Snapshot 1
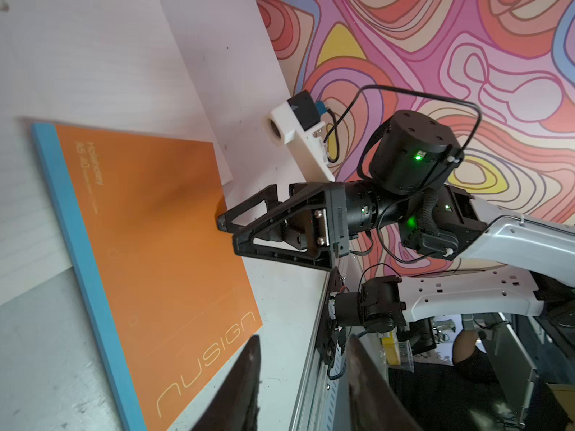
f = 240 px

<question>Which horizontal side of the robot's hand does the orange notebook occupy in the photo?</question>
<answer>left</answer>
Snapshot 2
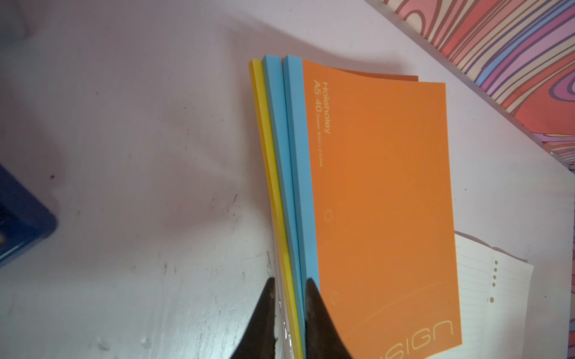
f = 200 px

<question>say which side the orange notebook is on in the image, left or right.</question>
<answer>right</answer>
